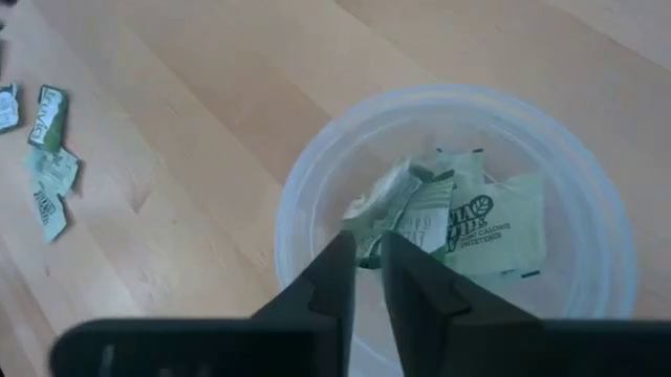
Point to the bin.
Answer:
(316, 189)

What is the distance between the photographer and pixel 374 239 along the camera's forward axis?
0.412 ft

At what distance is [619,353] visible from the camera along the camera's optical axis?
3.4 centimetres

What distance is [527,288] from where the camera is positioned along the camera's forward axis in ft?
0.44

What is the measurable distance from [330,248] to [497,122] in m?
0.10

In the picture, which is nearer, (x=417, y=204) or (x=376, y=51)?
(x=417, y=204)

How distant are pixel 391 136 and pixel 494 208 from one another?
0.06 meters

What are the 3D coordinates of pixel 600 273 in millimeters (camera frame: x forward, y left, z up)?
(127, -100, -32)

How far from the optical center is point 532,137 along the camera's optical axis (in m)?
0.14

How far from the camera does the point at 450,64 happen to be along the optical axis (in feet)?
0.49

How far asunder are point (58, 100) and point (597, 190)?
359 mm

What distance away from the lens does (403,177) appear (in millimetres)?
128

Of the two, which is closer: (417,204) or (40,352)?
(417,204)

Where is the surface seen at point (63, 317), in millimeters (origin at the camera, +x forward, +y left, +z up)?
(268, 215, -103)

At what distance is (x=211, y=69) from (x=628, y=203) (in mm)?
216

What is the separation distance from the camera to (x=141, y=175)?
0.763 ft

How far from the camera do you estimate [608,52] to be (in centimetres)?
12.6
